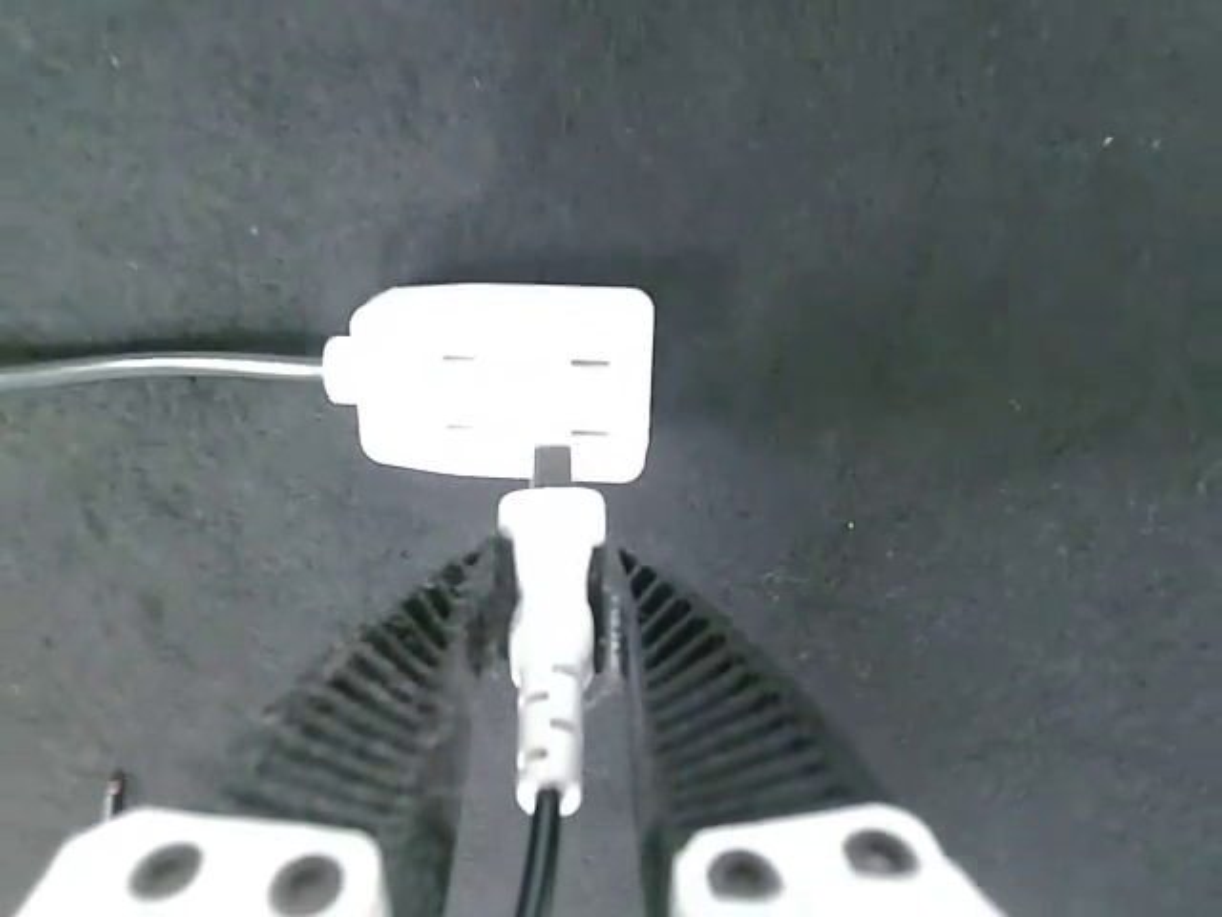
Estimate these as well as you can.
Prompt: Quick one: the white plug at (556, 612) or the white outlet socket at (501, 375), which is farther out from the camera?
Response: the white outlet socket

